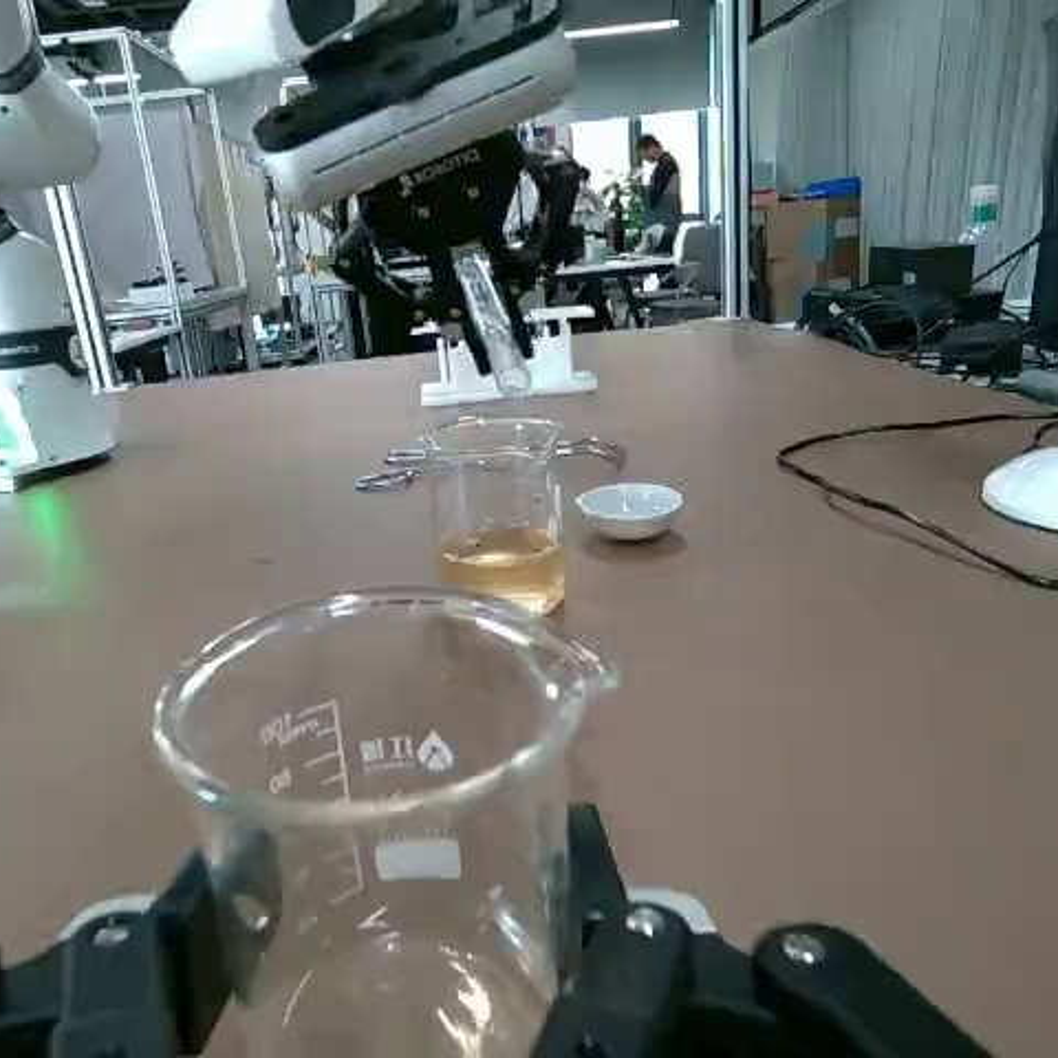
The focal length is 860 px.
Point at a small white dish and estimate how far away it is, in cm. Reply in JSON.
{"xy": [622, 512], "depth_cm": 55.4}
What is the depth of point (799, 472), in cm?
65.8
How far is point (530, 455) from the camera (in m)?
0.448
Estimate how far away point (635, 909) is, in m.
0.107
